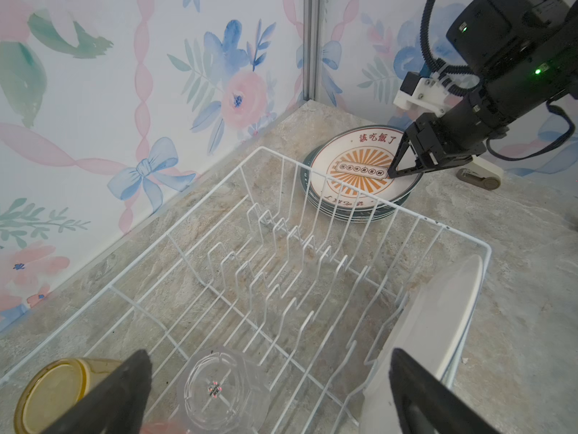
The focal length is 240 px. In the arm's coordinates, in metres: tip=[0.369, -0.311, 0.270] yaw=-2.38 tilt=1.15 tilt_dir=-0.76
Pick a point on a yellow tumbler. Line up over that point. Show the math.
Yellow tumbler: at (60, 390)
Spot straight below the gripper: (293, 411)
Offset right in the image ≈ -0.213 m
Offset up in the image ≈ 0.013 m
Image right, in the arm's axes = (cos(yaw), sin(yaw)) = (cos(-2.38), sin(-2.38)) = (-0.724, -0.690)
Image up, in the arm's axes = (-sin(yaw), cos(yaw)) = (0.690, -0.724)
Move = offset right × image right + offset up × image up = -0.213 × (-0.724, -0.690) + 0.013 × (0.690, -0.724) = (0.163, 0.138) m
Goal = tip + move = (0.369, -0.311) + (0.163, 0.138) = (0.532, -0.173) m
Distance to move = √(0.163² + 0.138²) = 0.214 m
Already lined up (within 0.02 m)? 0.214 ≥ 0.02, so no
